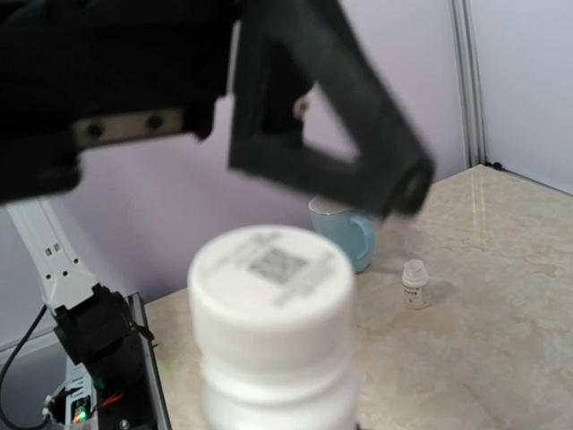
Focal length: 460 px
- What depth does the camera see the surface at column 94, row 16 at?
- approx. 10.1 cm
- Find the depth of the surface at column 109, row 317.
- approx. 49.0 cm
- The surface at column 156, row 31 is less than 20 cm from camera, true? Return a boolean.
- true
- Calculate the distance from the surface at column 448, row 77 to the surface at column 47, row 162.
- approx. 90.0 cm
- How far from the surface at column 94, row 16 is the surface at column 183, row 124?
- approx. 5.8 cm
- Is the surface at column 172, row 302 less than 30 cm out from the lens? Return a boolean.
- false
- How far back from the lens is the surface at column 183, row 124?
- approx. 15.5 cm
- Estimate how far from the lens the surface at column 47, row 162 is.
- approx. 11.6 cm
